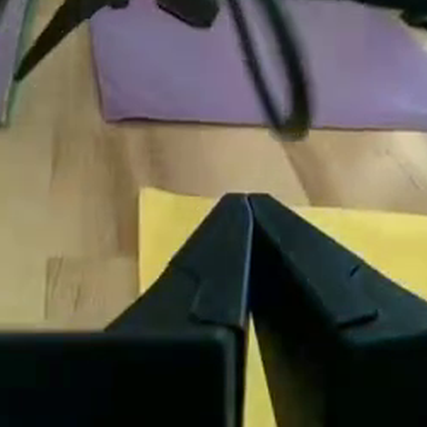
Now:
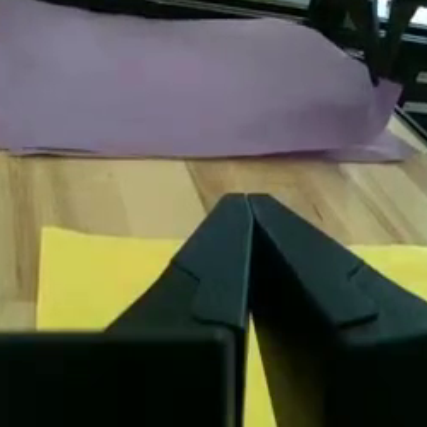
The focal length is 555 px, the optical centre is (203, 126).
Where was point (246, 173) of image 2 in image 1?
[338, 142]
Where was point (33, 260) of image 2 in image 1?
[132, 218]
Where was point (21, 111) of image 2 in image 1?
[113, 77]
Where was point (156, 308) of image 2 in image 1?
on the gripper
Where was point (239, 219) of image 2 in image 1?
on the gripper
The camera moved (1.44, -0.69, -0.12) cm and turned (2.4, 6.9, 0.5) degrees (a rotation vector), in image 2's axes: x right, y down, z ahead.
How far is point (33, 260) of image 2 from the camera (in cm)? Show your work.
In image 1: (132, 218)
Lens distortion: small
Corrected for the turn = (132, 218) rotated by (-2.4, -6.9, -0.5) degrees = (63, 245)
Parallax in x = 63 − 33 = 30 px
Pixels from centre = 63 − 203 = -140 px
Depth = (focal length × move right − pixels from centre × move ahead) / parallax = (555 × 1.44 − (-140) × (-0.12)) / 30 = (799.2 − 16.8) / 30 = 782.4 / 30 = 26.1 cm
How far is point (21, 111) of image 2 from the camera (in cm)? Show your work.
In image 1: (113, 77)
Lens distortion: small
Corrected for the turn = (113, 77) rotated by (-2.4, -6.9, -0.5) degrees = (43, 100)
Parallax in x = 43 − 21 = 22 px
Pixels from centre = 43 − 203 = -160 px
Depth = (focal length × move right − pixels from centre × move ahead) / parallax = (555 × 1.44 − (-160) × (-0.12)) / 22 = (799.2 − 19.2) / 22 = 780 / 22 = 35.5 cm
